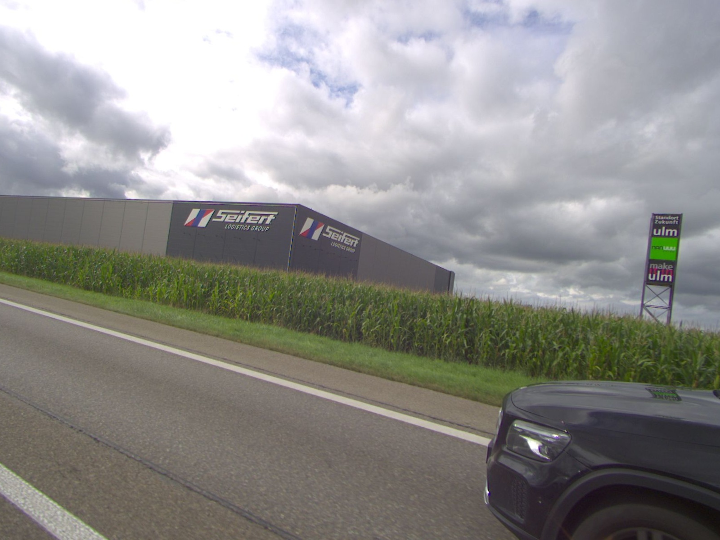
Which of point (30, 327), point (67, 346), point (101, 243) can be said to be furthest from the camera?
point (101, 243)

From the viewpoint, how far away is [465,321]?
40.9ft

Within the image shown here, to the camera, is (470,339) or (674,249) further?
(674,249)

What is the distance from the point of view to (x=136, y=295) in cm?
1854

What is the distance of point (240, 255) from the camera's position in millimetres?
76758

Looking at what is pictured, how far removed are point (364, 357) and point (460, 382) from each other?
2.24 m

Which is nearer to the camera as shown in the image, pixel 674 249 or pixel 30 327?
pixel 30 327

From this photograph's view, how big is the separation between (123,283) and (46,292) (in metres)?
6.10

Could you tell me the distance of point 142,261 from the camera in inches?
825

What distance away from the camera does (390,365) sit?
8.86m

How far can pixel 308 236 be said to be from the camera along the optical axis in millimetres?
75430

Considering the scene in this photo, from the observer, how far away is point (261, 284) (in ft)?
53.7

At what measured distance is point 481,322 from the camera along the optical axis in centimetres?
1206

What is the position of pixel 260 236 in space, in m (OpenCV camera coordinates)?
(-17.11, -5.55, 75.42)

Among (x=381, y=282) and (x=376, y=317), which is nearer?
(x=376, y=317)

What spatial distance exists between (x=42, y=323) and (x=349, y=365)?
6135 millimetres

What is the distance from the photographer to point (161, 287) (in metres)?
17.9

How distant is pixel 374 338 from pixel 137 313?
24.8ft

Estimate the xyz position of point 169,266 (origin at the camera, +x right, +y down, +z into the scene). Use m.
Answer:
(-8.99, -0.17, 20.47)

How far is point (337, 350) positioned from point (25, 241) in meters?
27.9

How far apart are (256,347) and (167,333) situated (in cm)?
200

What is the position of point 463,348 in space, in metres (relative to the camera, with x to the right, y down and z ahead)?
(2.78, 2.06, 12.15)

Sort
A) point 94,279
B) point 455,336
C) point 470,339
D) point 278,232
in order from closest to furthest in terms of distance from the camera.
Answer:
point 455,336
point 470,339
point 94,279
point 278,232
